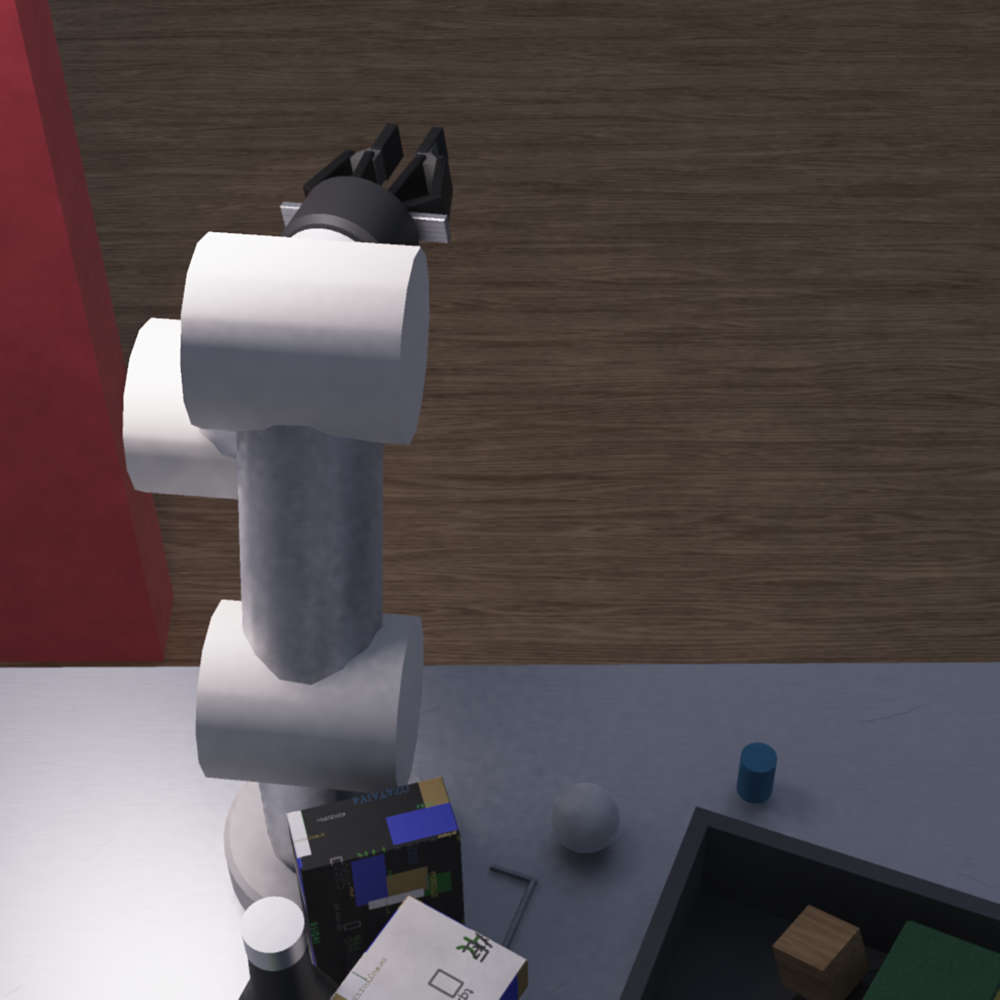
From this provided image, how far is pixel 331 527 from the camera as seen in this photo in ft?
3.321

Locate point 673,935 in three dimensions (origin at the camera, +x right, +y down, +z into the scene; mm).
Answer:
(100, 251, 1132)

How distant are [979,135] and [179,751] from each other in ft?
7.168

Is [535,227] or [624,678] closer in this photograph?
[624,678]

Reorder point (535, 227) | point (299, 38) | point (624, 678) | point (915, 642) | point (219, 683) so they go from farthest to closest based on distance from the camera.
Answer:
point (299, 38) → point (535, 227) → point (915, 642) → point (624, 678) → point (219, 683)

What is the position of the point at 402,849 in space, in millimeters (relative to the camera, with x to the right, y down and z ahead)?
(-50, 181, 1017)

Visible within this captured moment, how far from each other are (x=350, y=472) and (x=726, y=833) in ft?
1.067

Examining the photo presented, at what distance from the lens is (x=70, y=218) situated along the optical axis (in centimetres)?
192.0

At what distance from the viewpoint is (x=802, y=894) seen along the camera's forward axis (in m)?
1.157

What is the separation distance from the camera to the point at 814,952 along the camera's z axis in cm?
108.5

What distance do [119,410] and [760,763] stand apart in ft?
3.678

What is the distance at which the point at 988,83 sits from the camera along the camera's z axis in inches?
125.43

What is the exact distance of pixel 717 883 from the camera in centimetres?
118.4

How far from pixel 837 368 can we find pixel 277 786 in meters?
1.771

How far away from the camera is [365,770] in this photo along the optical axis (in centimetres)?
105.9

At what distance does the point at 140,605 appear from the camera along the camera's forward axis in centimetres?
232.2

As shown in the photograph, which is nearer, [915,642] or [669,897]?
[669,897]

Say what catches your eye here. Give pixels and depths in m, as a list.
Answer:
- hex key (523, 902): 1.192 m
- cube (820, 956): 1.081 m
